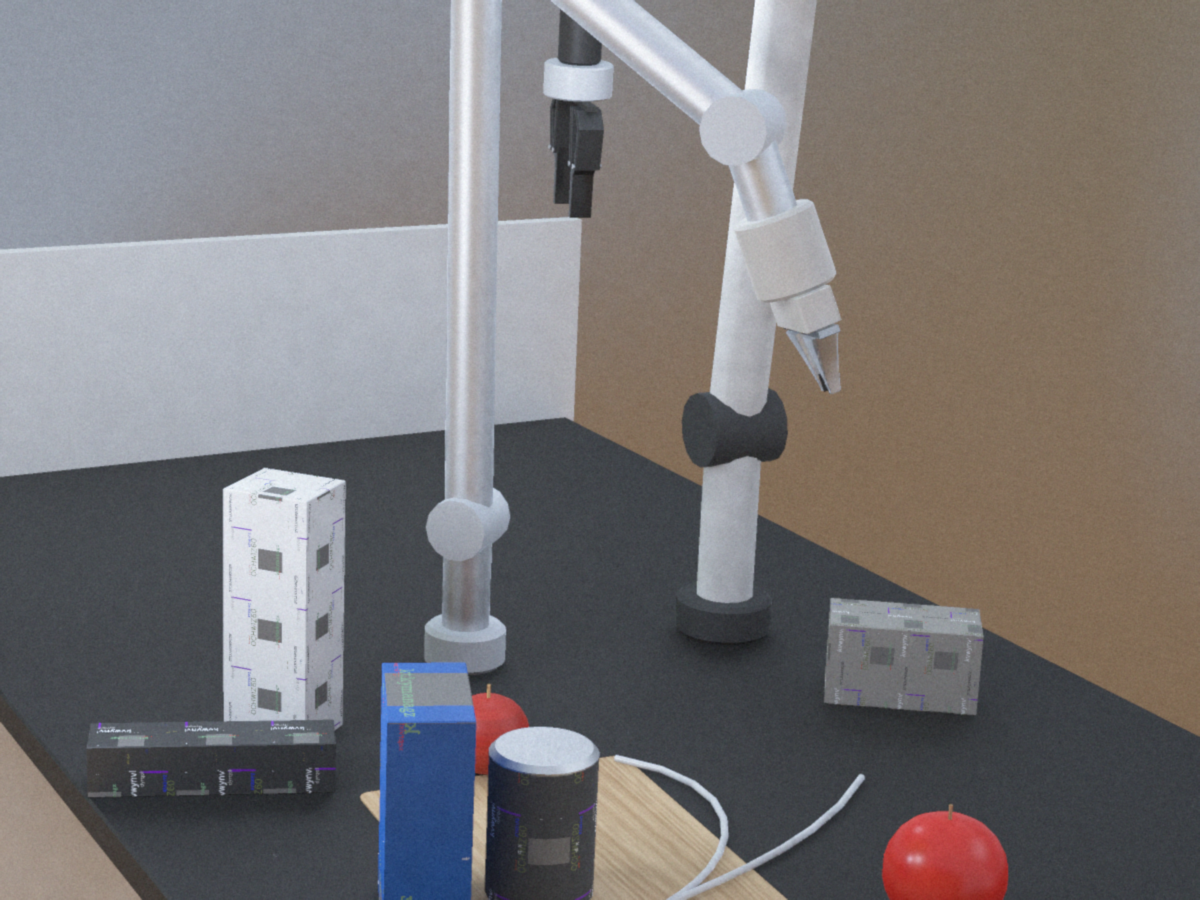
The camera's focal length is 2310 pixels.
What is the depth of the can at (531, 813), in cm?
152.6
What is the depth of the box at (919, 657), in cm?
190.2
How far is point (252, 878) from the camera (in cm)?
158.3
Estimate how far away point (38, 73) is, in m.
5.462
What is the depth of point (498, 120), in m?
1.865
